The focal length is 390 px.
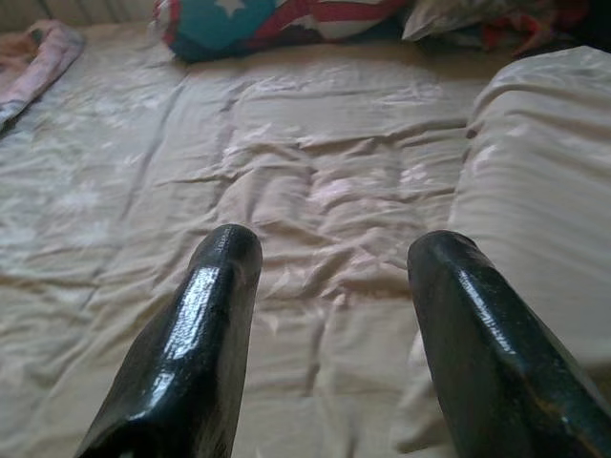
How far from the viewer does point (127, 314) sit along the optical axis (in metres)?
0.46

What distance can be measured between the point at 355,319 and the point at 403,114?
0.46 meters

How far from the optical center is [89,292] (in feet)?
1.62

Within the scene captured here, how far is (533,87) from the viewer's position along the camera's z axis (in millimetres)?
543

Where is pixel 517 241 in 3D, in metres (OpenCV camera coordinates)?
(0.194, 0.011, 0.346)

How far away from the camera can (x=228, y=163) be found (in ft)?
2.22

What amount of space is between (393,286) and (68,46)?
115.6 cm

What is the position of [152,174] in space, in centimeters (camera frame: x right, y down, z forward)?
(-27.1, -9.8, 67.8)

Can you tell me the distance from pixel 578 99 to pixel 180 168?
2.014ft

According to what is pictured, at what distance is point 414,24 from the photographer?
802 mm

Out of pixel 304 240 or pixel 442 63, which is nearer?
pixel 304 240

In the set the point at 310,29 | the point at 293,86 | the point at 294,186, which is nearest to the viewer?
the point at 294,186

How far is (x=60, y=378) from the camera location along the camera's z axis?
1.353 feet

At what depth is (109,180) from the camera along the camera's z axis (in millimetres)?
675

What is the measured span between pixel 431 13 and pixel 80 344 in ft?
2.81

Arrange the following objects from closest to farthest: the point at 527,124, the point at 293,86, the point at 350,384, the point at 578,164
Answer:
the point at 350,384 < the point at 578,164 < the point at 527,124 < the point at 293,86

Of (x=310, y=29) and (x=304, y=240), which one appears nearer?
(x=304, y=240)

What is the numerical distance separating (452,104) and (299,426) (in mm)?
643

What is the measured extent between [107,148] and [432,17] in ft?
2.35

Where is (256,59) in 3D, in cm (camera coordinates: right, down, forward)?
(-12.5, -43.5, 97.7)

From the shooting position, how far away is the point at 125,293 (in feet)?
1.60

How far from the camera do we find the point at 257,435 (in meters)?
0.35

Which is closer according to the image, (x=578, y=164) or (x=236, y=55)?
(x=578, y=164)
